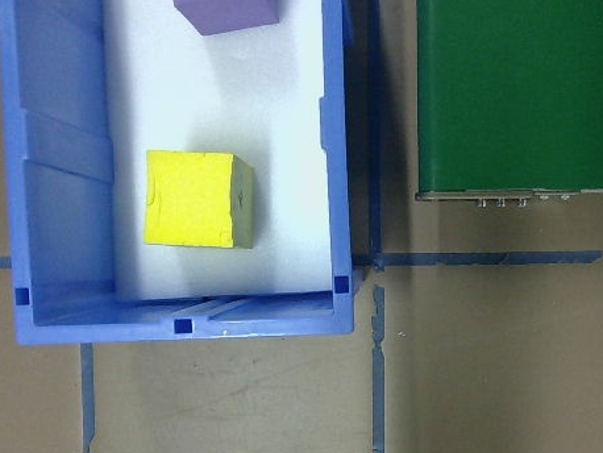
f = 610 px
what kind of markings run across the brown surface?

Blue tape-like lines

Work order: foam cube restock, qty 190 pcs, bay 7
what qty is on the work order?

190 pcs

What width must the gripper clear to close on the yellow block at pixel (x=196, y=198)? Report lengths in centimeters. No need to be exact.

7 cm.

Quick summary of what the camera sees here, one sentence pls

A blue plastic bin with a white bottom holds a yellow block and a purple block, sitting on a brown surface with blue tape lines, next to a large green object.

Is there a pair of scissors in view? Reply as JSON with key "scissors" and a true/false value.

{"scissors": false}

